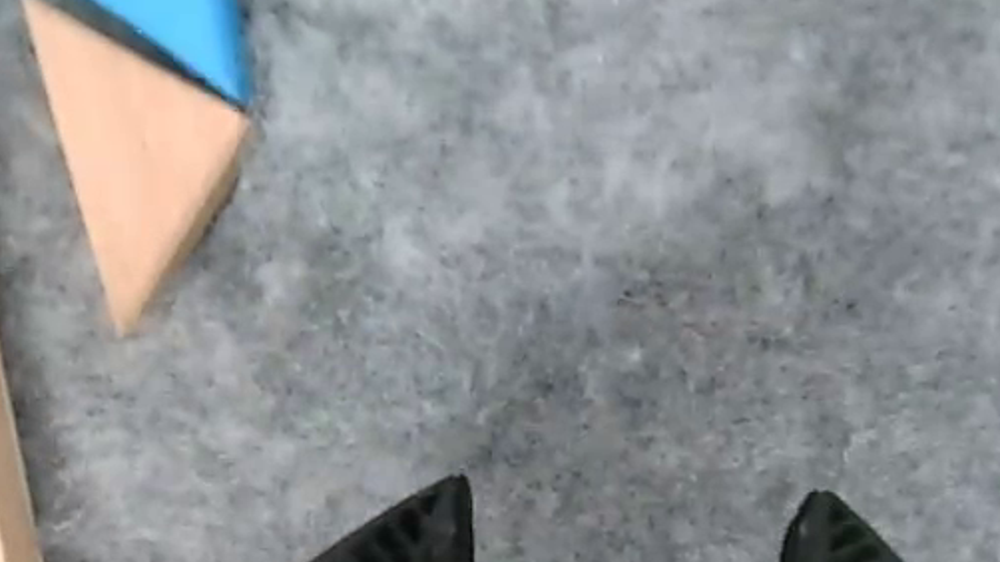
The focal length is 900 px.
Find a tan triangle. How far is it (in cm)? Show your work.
Pixel: (128, 168)
Edges: (67, 164), (245, 114)
Size in pixels = √((245 − 67)² + (164 − 114)²) = 185 px
Real size ≈ 2.5 cm
Depth = focal length × real size / size in pixels = 900 × 2.5 / 185 = 12.2 cm
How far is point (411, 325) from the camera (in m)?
0.134
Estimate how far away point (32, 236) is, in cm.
13.0
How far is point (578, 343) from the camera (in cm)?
13.5
